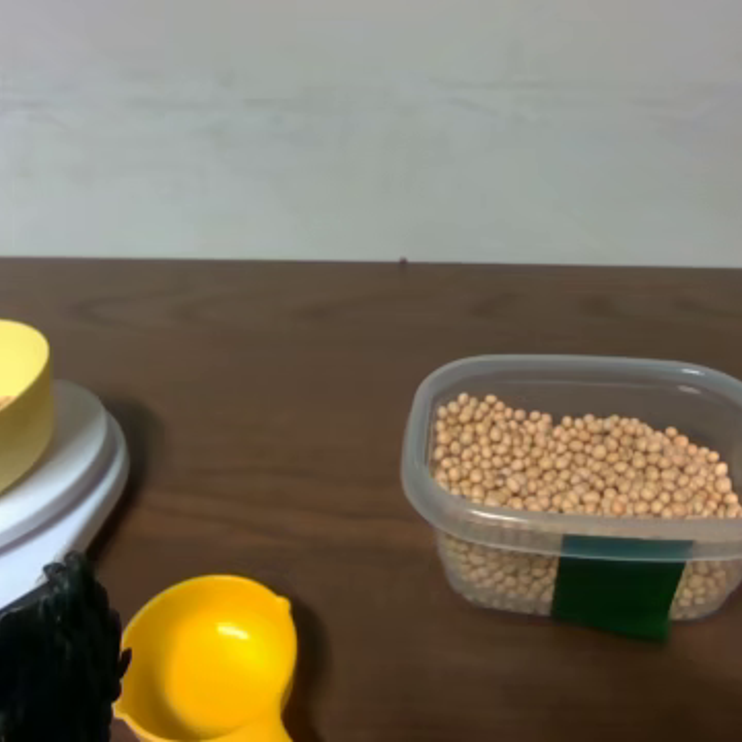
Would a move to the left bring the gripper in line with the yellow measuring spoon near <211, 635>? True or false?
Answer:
true
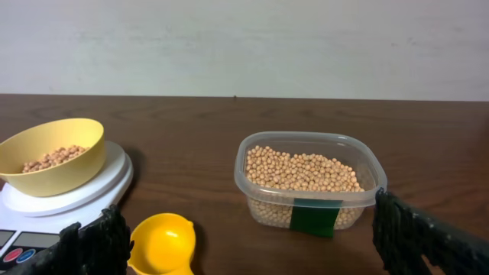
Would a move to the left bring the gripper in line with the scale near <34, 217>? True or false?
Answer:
true
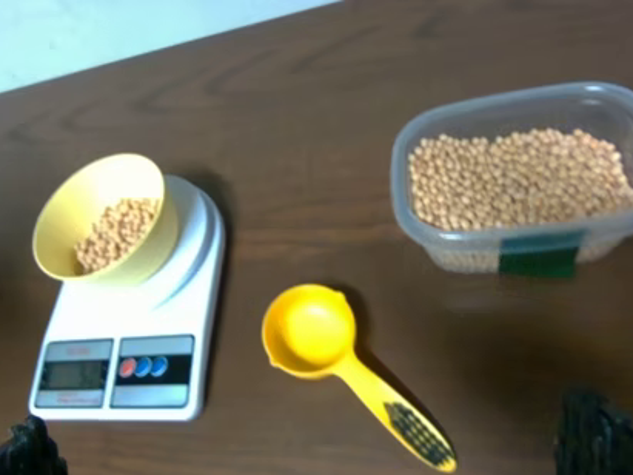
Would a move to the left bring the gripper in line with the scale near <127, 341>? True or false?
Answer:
true
